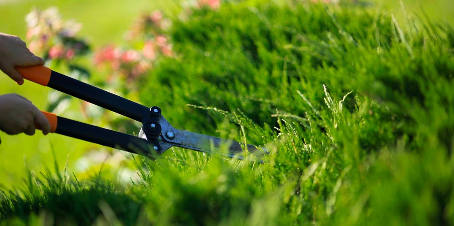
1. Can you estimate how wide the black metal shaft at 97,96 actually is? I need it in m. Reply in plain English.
The width of the black metal shaft at 97,96 is 0.03 metres.
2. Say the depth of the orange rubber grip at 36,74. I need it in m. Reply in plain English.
The orange rubber grip at 36,74 is at a depth of 1.21 metres.
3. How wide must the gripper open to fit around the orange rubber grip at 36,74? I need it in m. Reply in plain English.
The breadth of the orange rubber grip at 36,74 is about 0.03 metres.
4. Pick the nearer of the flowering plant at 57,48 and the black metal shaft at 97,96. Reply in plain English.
Of the flowering plant at 57,48 and the black metal shaft at 97,96, the camera is closer to the black metal shaft.
